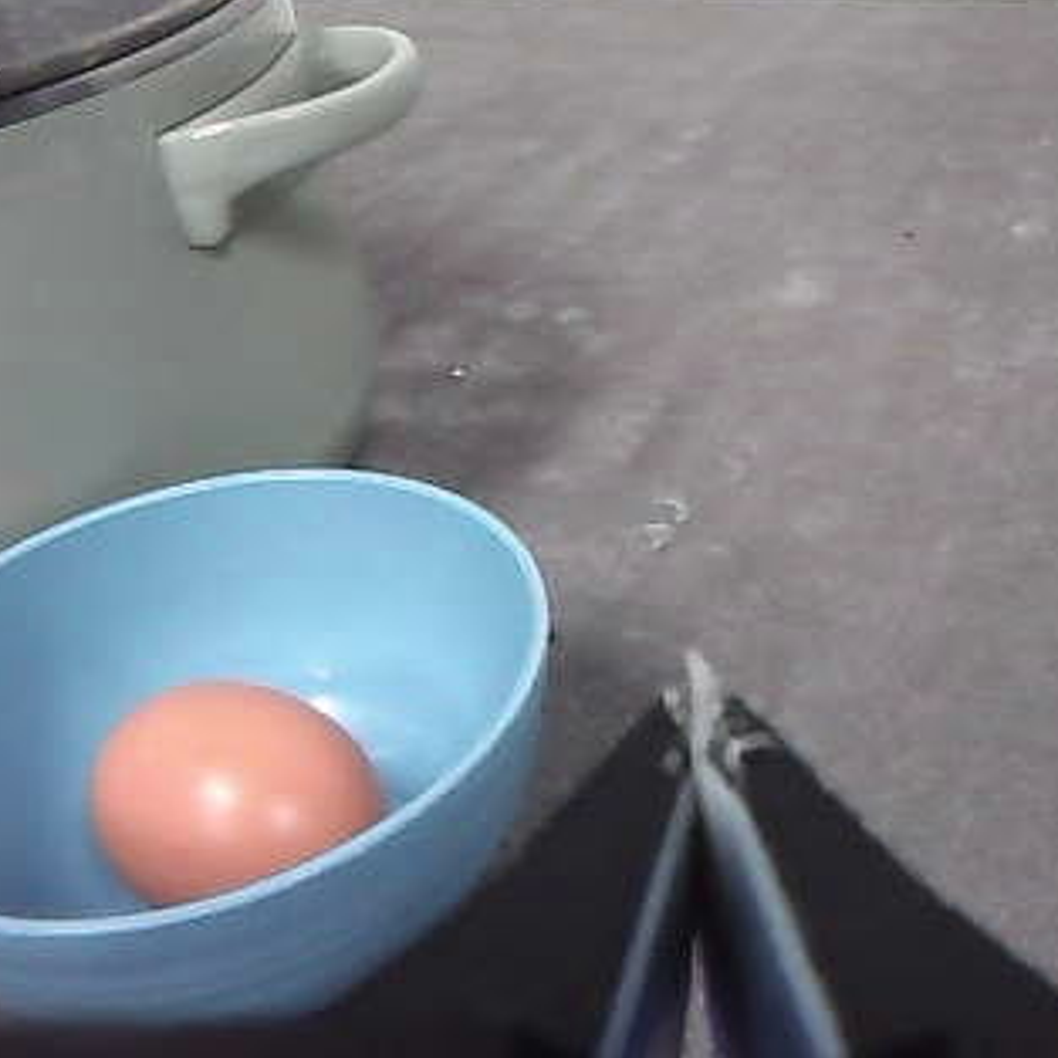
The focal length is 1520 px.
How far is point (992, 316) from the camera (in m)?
0.481
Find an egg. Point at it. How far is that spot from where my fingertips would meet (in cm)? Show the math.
Where the fingertips would meet: pixel (701, 732), depth: about 13.4 cm
Egg: pixel (221, 782), depth: about 26.5 cm
Forward = object depth - fingertip depth = 26.5 - 13.4 = 13.1 cm
Right of the fingertips: about -8.3 cm
Down from the fingertips: about 3.4 cm
Straight-line distance = sqrt(forward^2 + right^2 + down^2) = sqrt(13.1^2 + (-8.3)^2 + 3.4^2) = 15.9 cm
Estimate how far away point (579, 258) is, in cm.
54.1
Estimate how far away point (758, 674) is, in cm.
33.9
